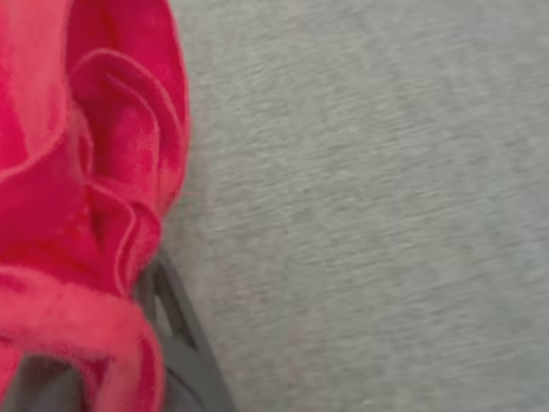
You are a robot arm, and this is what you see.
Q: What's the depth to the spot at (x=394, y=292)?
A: Around 131 millimeters.
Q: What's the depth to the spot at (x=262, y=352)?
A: Around 121 millimeters.
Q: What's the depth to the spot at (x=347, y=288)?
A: Around 130 millimeters.
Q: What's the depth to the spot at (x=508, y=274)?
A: Around 135 millimeters.
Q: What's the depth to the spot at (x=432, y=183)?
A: Around 145 millimeters.
